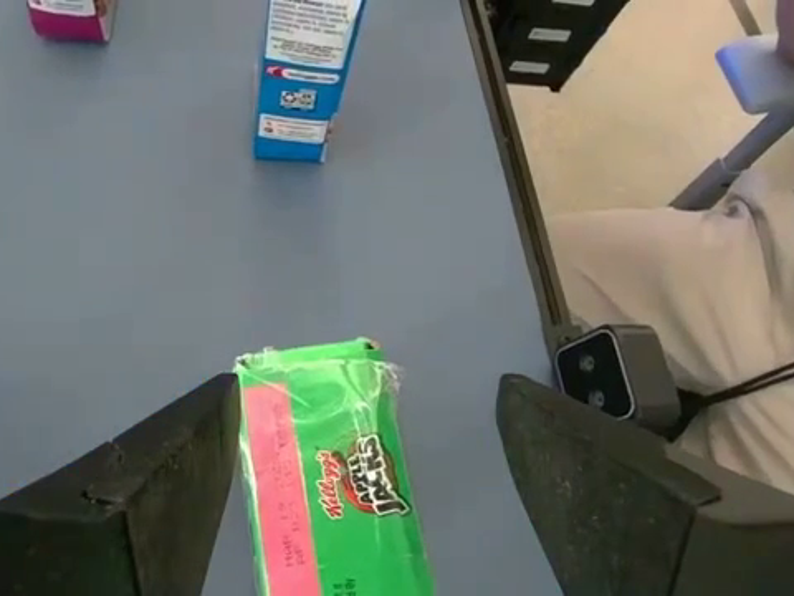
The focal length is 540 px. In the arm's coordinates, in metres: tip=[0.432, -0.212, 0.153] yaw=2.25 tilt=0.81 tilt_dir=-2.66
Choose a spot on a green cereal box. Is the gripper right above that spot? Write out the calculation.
Green cereal box: pixel (338, 537)
Where the gripper would land: (341, 426)
Error right in the image ≈ 0.000 m
Error up in the image ≈ -0.026 m
Image right, in the arm's axes = (cos(yaw), sin(yaw)) = (cos(2.25), sin(2.25)) = (-0.628, 0.778)
Image up, in the arm's axes = (-sin(yaw), cos(yaw)) = (-0.778, -0.628)
Move = error right × image right + error up × image up = 0.000 × (-0.628, 0.778) + (-0.026) × (-0.778, -0.628) = (0.020, 0.016) m
Target = tip + move = (0.432, -0.212) + (0.020, 0.016) = (0.452, -0.196) m
Distance to move = √(0.020² + 0.016²) = 0.026 m
Lined up (within 0.02 m)? 0.026 ≥ 0.02, so no
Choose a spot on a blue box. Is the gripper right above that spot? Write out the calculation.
Blue box: pixel (311, 25)
Where the gripper would land: (341, 426)
Error right in the image ≈ -0.004 m
Error up in the image ≈ 0.174 m
Image right, in the arm's axes = (cos(yaw), sin(yaw)) = (cos(2.25), sin(2.25)) = (-0.628, 0.778)
Image up, in the arm's axes = (-sin(yaw), cos(yaw)) = (-0.778, -0.628)
Move = error right × image right + error up × image up = -0.004 × (-0.628, 0.778) + 0.174 × (-0.778, -0.628) = (-0.133, -0.112) m
Target = tip + move = (0.432, -0.212) + (-0.133, -0.112) = (0.299, -0.324) m
Distance to move = √((-0.133)² + (-0.112)²) = 0.174 m
Lined up (within 0.02 m)? 0.174 ≥ 0.02, so no
